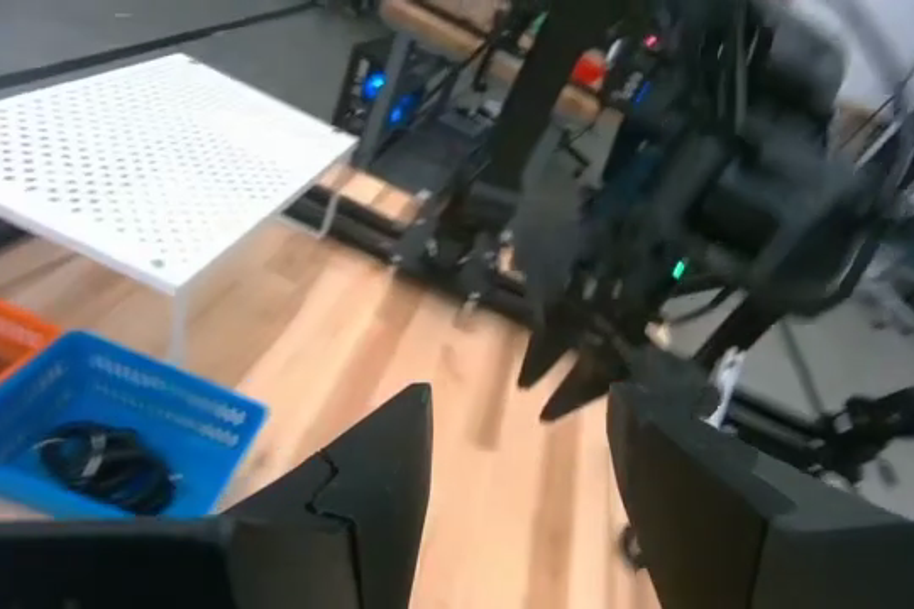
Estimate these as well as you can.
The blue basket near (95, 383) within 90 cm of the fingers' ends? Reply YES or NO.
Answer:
YES
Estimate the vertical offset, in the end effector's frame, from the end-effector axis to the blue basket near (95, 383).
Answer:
down 13.9 cm
